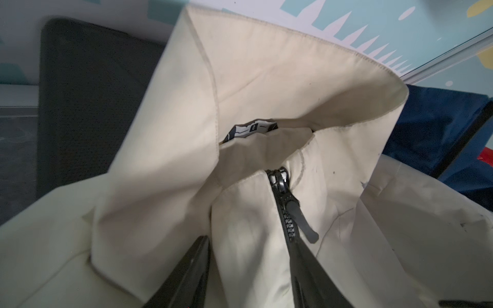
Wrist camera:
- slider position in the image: (280, 181)
